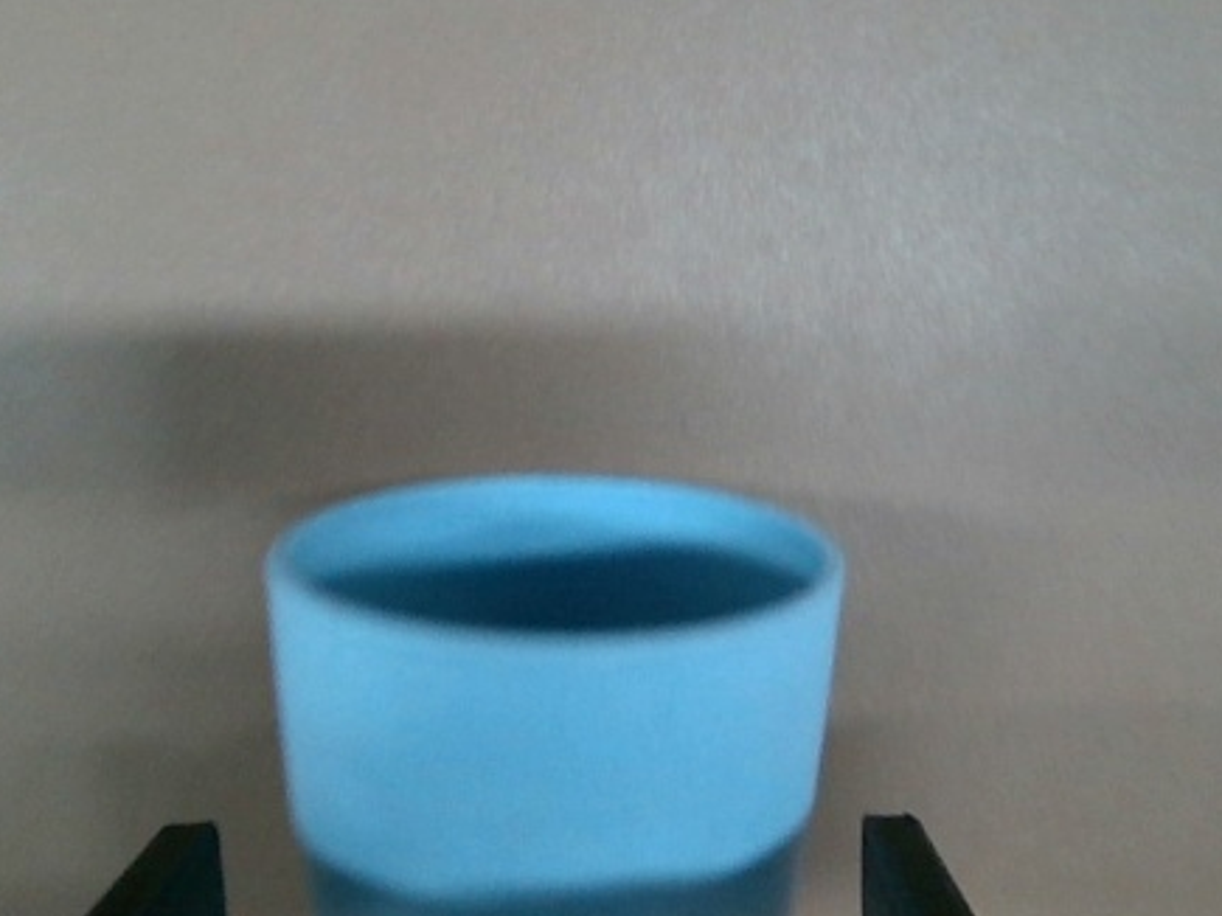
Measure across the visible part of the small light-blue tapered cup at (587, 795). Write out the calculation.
Real size ≈ 7.2 cm
Endpoints: (290, 795), (813, 795)
Apparent size = 813 - 290 = 523 px
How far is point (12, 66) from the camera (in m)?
0.166
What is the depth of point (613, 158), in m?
0.170
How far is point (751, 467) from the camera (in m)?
0.176
